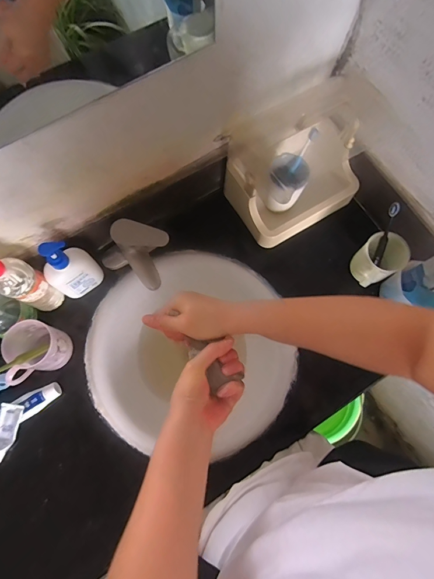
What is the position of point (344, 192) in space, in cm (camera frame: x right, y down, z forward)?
(28.1, -21.2, 74.1)

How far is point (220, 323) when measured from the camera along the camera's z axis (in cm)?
40.8

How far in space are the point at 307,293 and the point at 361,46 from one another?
0.472 meters

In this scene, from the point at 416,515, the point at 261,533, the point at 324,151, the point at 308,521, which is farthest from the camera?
the point at 324,151

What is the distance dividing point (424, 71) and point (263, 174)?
11.02 inches

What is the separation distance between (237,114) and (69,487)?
0.743 metres

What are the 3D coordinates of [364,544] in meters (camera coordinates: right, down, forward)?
(0.110, 0.190, 0.251)

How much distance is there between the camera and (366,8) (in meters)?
0.539

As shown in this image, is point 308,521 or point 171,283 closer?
point 308,521

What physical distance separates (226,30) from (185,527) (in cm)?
58.3

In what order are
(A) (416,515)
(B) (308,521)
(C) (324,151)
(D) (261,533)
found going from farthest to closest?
(C) (324,151)
(D) (261,533)
(B) (308,521)
(A) (416,515)

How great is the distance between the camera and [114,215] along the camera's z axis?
648 mm

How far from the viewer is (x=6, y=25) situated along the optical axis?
1.736 feet

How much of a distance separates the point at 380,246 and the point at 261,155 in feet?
0.997

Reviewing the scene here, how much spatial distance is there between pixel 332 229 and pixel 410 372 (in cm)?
56.6

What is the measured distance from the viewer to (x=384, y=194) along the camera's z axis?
2.328 ft

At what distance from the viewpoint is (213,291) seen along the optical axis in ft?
2.104

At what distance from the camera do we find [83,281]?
66.0 cm

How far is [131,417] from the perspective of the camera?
62.4 cm

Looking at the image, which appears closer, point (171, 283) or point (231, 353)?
point (231, 353)

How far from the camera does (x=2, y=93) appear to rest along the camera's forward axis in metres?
0.849

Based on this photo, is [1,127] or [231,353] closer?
[231,353]

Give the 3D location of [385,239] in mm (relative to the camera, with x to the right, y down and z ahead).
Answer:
(332, -99, 662)
